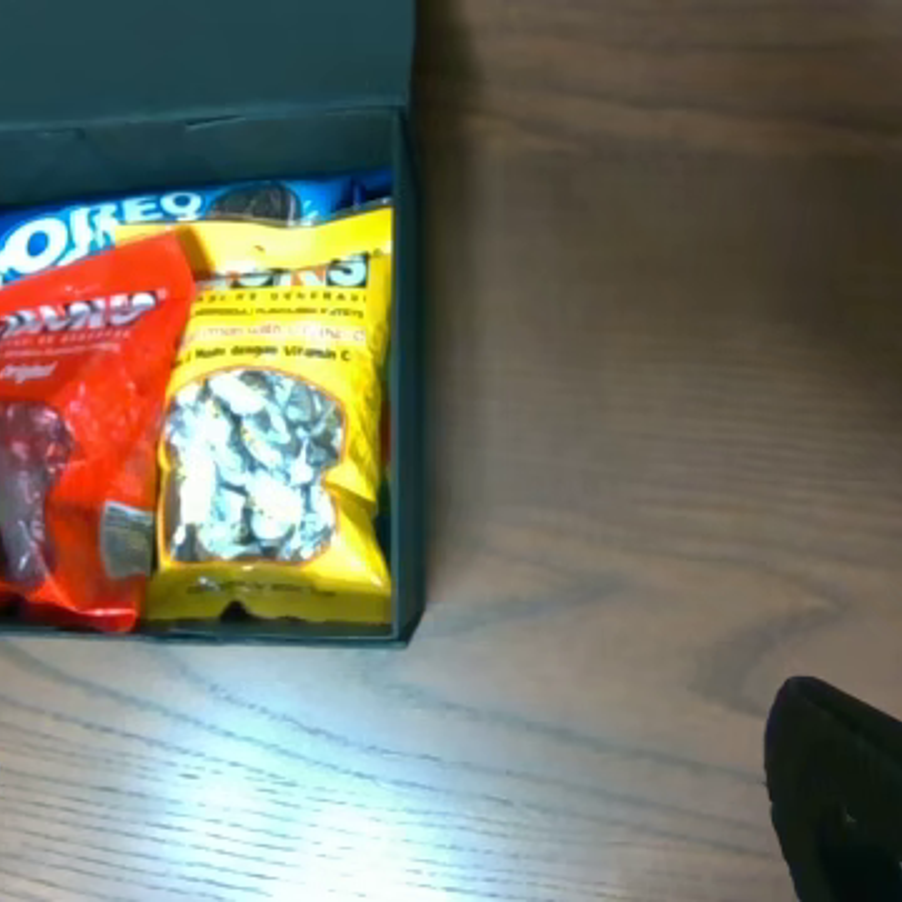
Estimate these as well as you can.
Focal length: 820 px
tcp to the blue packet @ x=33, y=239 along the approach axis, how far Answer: about 26 cm
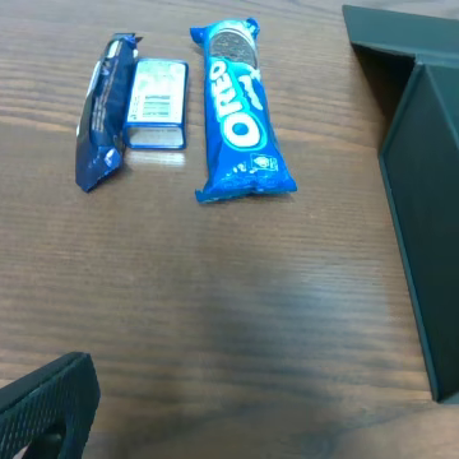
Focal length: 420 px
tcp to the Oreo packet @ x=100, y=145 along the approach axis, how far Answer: about 17 cm
